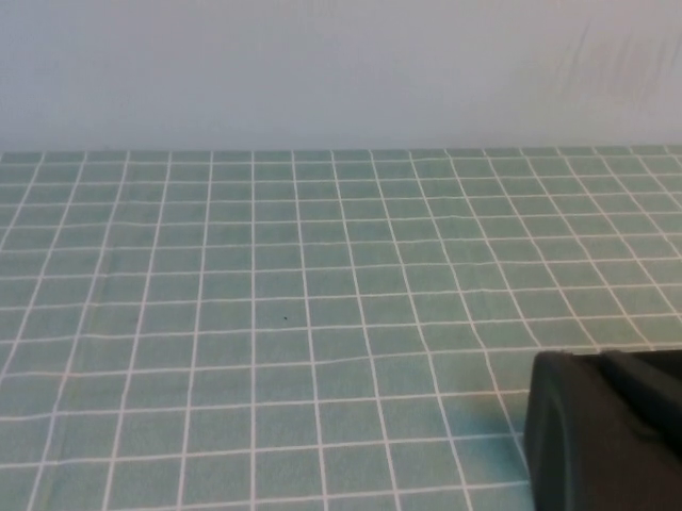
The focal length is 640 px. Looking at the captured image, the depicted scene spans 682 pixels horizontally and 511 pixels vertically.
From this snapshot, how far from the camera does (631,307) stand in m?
0.56

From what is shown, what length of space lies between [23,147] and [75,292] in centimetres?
27.1

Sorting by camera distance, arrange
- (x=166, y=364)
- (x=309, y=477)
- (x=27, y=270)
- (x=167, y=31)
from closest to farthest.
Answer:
(x=309, y=477)
(x=166, y=364)
(x=27, y=270)
(x=167, y=31)

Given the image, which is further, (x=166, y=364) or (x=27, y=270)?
(x=27, y=270)

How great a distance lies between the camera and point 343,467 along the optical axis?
0.44 metres

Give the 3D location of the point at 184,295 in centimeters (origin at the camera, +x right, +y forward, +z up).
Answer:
(-13.4, 56.7, -2.7)

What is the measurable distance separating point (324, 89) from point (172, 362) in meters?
0.37

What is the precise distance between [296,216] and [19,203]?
0.938 ft

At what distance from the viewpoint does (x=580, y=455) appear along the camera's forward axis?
0.271ft

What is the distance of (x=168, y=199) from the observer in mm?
681

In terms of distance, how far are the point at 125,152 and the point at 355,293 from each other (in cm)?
35.3

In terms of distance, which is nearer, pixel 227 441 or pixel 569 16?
pixel 227 441

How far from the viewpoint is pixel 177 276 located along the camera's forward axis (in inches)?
23.11

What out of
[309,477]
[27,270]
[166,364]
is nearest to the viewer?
[309,477]

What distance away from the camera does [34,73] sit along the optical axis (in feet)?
2.26

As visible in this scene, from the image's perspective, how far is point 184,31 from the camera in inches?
26.31

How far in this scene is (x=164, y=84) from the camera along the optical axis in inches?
27.80

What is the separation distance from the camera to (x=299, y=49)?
0.69m

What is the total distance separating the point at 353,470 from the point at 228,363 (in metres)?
0.13

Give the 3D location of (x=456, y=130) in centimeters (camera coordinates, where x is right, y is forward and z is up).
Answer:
(14.3, 77.2, 16.1)

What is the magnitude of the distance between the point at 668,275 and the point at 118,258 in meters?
0.51

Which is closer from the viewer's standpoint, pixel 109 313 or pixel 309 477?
pixel 309 477

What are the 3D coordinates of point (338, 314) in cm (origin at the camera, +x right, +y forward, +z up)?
(0.1, 55.2, -4.3)
